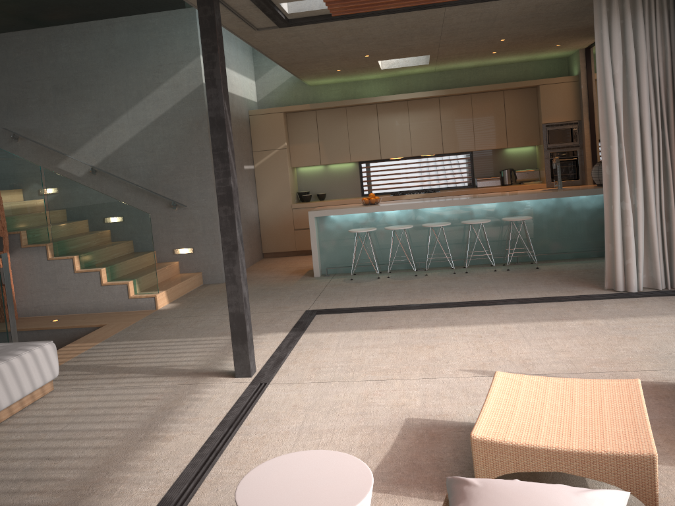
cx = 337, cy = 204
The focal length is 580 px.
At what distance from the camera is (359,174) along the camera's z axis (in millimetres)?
10432

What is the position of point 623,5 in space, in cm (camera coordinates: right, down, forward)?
(271, -188, 551)

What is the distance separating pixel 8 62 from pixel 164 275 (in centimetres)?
387

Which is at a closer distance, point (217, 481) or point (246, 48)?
point (217, 481)

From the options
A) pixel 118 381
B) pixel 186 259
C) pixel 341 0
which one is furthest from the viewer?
pixel 186 259

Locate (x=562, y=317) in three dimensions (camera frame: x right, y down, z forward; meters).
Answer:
(1.96, 0.98, 5.07)

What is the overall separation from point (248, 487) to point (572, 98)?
8.68 metres

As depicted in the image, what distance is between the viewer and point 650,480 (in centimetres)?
220

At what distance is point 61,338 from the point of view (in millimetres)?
6351

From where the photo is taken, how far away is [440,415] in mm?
3338

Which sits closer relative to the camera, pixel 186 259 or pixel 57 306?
pixel 57 306

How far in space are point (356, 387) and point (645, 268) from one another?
3476 millimetres

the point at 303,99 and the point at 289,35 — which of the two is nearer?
the point at 289,35

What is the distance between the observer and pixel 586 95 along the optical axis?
9.07 meters

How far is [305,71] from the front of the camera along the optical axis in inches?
348

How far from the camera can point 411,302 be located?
599cm

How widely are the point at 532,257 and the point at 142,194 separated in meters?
5.30

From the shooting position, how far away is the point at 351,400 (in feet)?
12.0

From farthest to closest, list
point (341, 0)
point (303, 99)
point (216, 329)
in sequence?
point (303, 99), point (216, 329), point (341, 0)

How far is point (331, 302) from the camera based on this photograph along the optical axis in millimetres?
6316

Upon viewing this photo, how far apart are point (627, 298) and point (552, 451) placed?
3.68m

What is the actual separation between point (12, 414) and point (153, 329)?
205 centimetres

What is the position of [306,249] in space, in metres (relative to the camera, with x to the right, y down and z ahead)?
(-0.53, 0.78, 10.00)
